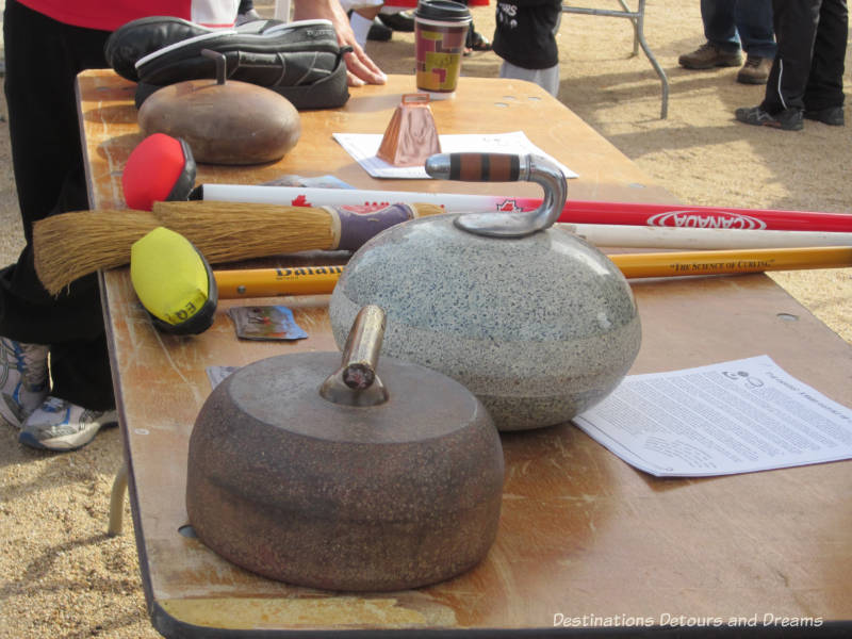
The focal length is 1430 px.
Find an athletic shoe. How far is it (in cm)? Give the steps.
Location: (63, 425)
Edges: (20, 431), (116, 418)
Span in the image = sqrt((116 - 20)^2 + (431 - 418)^2) = 97 px
True span ≈ 16.1 cm
Distance from the camera = focal length * true span / span in the image = 1430 * 16.1 / 97 = 237.4 cm
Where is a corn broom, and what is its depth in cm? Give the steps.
Location: (206, 230)
Edges: (33, 246), (442, 211)
Span in the image = sqrt((442 - 33)^2 + (246 - 211)^2) = 410 px
True span ≈ 45.6 cm
Distance from the camera = focal length * true span / span in the image = 1430 * 45.6 / 410 = 159.0 cm
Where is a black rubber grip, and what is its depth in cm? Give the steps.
Location: (485, 167)
Edges: (449, 166), (520, 168)
Span in the image = sqrt((520 - 449)^2 + (168 - 166)^2) = 71 px
True span ≈ 6.4 cm
Distance from the camera = focal length * true span / span in the image = 1430 * 6.4 / 71 = 128.9 cm
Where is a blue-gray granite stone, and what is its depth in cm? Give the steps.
Location: (497, 315)
Edges: (344, 271), (636, 354)
Span in the image = sqrt((636 - 344)^2 + (354 - 271)^2) = 304 px
True span ≈ 26.6 cm
Distance from the camera = focal length * true span / span in the image = 1430 * 26.6 / 304 = 125.1 cm
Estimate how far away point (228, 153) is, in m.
1.880
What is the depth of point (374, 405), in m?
1.115
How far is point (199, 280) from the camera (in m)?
1.406
